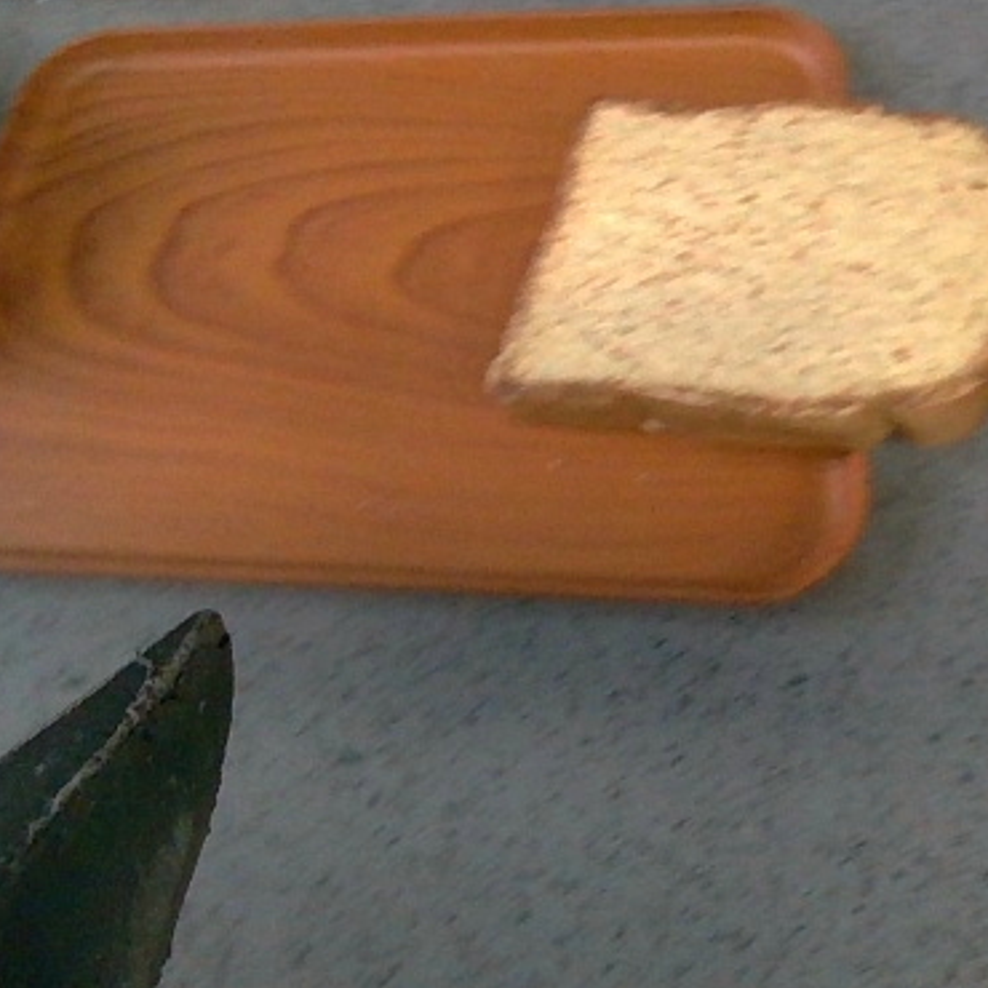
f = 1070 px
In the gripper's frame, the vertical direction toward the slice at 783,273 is down.
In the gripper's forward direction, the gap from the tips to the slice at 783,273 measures 21 cm.
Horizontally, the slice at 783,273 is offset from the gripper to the right.
